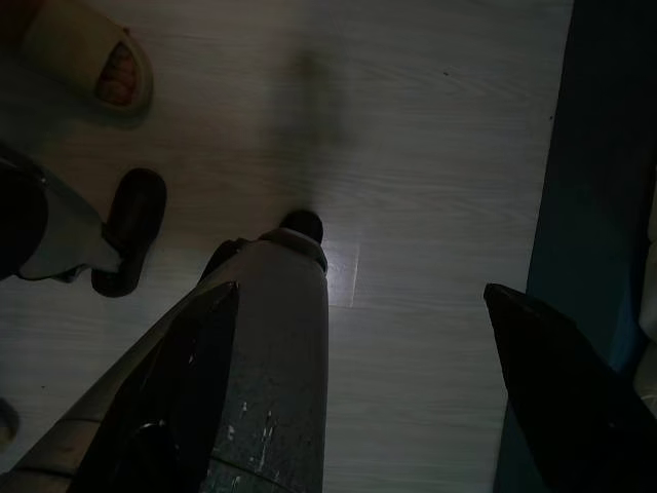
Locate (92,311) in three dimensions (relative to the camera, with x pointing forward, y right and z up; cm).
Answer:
(61.3, -35.4, -10.3)

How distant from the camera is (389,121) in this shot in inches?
23.30

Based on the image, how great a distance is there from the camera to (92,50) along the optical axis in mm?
518

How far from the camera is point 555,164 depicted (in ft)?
2.041

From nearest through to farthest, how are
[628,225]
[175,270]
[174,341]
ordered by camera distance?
[174,341], [628,225], [175,270]

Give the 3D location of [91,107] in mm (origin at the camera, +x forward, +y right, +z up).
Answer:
(576, -335, 189)

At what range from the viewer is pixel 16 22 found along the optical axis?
0.487 meters

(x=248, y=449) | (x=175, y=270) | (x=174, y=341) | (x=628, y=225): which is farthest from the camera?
(x=175, y=270)

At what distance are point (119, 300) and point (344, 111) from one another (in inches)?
17.08

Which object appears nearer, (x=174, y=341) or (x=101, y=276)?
(x=174, y=341)

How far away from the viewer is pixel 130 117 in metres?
0.583

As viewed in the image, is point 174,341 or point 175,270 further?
point 175,270

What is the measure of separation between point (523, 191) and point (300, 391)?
570mm

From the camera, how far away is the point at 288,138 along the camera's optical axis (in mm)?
593

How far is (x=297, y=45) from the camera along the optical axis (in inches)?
22.66

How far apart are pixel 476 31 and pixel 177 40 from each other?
41.8cm

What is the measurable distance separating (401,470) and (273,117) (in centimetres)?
59.9

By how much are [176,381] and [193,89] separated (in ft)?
1.914

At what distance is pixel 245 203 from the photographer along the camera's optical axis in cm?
60.4

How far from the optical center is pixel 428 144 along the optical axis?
1.960 ft

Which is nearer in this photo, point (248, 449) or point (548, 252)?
point (248, 449)

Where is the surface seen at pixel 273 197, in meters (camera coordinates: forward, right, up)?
(0.604, -0.083, 0.065)

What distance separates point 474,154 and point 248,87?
337 mm
